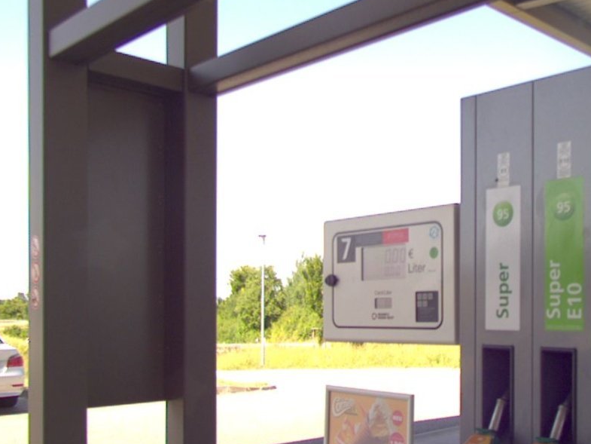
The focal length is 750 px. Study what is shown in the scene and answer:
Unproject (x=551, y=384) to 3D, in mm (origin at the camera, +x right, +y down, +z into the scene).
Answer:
(6024, 3690, 16911)

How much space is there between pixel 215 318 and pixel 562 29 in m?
2.61

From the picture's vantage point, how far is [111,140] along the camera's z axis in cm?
385

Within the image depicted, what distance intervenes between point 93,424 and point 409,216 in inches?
396

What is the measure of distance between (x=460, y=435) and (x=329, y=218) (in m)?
7.98

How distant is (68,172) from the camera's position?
348 centimetres

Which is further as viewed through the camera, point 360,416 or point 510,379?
point 510,379

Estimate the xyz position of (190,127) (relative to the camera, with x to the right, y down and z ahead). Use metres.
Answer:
(-0.51, -0.44, 3.92)

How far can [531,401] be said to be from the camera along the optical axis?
13248 millimetres

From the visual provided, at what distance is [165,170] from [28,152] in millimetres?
720

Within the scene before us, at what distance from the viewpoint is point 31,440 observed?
31.8 ft

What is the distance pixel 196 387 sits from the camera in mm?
3785

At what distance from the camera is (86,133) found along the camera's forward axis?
3.64 metres

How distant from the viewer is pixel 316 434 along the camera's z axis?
31.1 ft

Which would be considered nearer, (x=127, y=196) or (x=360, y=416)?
(x=127, y=196)

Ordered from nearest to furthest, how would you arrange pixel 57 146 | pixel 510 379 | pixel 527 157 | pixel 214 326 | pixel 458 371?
pixel 527 157, pixel 57 146, pixel 214 326, pixel 510 379, pixel 458 371

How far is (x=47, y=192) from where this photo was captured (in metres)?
3.42

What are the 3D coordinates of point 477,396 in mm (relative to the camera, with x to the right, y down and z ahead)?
(3613, 3353, 14373)

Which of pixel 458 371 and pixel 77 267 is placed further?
pixel 458 371

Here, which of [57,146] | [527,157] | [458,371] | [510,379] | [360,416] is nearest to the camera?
[527,157]

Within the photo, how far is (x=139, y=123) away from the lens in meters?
3.94

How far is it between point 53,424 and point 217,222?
8.36 metres

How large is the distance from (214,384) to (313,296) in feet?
6.18
